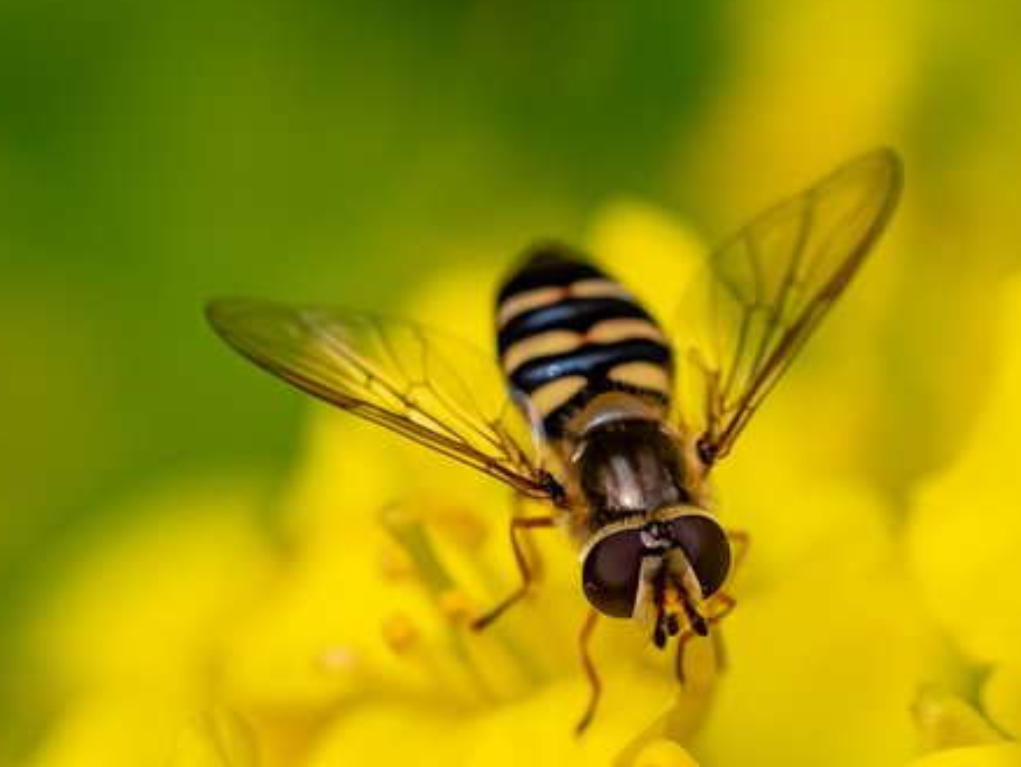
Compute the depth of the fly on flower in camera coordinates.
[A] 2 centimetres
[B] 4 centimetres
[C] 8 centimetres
[C]
